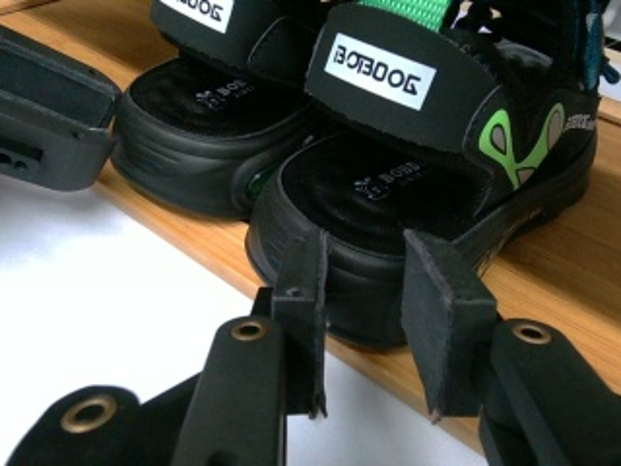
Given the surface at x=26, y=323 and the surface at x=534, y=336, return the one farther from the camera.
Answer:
surface at x=26, y=323
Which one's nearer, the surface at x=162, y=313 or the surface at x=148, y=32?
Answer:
surface at x=162, y=313
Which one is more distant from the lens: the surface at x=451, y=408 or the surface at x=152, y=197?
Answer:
surface at x=152, y=197
